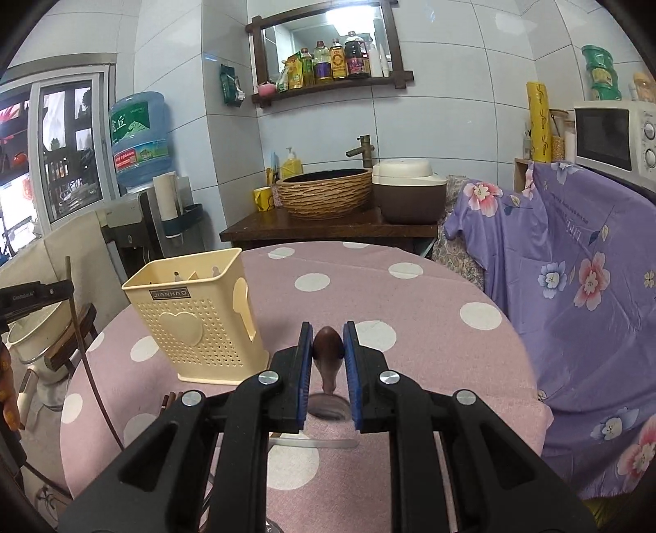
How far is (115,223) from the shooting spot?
0.752 metres

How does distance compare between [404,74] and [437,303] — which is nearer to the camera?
[437,303]

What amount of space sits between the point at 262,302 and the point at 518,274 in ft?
2.327

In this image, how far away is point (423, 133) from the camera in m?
0.973

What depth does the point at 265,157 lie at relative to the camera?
1203mm

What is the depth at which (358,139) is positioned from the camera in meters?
1.055

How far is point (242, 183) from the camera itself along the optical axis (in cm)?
104.8

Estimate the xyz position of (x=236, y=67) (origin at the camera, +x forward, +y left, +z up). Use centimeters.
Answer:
(87.0, 43.2, 94.3)

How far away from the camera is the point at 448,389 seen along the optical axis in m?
0.234

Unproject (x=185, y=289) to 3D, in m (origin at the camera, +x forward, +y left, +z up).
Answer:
(0.210, 0.134, -0.023)

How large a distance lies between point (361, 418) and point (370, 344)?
0.271 meters

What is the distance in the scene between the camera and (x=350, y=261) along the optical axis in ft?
1.807

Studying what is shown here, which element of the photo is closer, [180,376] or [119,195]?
[180,376]

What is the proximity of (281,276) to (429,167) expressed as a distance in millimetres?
523

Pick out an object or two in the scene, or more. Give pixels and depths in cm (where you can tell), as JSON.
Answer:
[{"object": "holder", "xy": [197, 320], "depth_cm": 22.8}, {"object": "woven basin", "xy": [328, 193], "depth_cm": 79.2}, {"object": "purple floral cloth", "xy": [574, 287]}, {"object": "spoon", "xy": [328, 349], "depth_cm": 11.1}]

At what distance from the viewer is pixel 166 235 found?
79.1cm

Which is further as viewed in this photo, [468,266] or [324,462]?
[468,266]

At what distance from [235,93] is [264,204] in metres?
0.543
